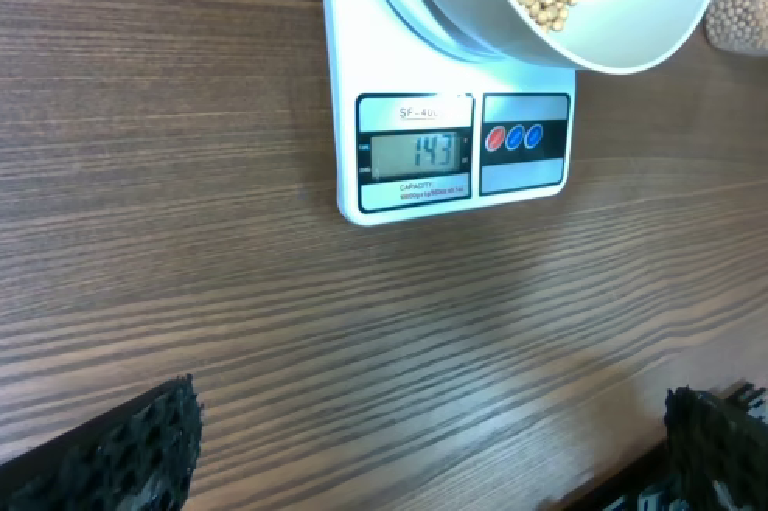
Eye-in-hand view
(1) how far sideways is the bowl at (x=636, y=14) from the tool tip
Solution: 9.3 cm right
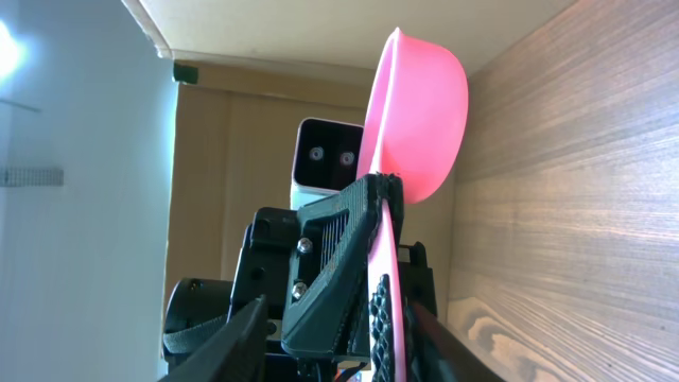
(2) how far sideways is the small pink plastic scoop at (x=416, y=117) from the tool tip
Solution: 2.8 cm right
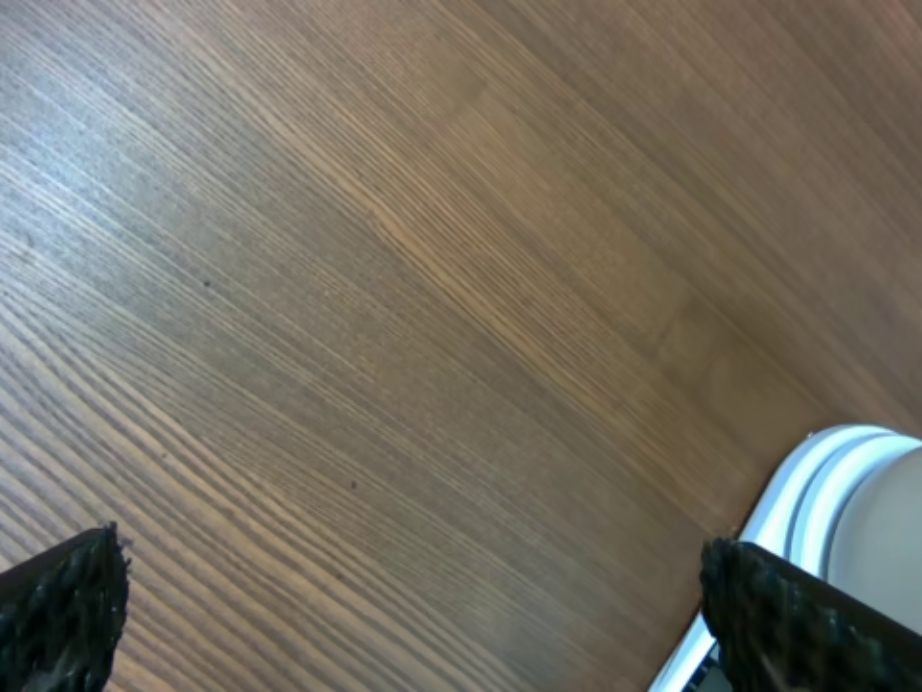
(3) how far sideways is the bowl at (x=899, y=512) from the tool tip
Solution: 22.1 cm right
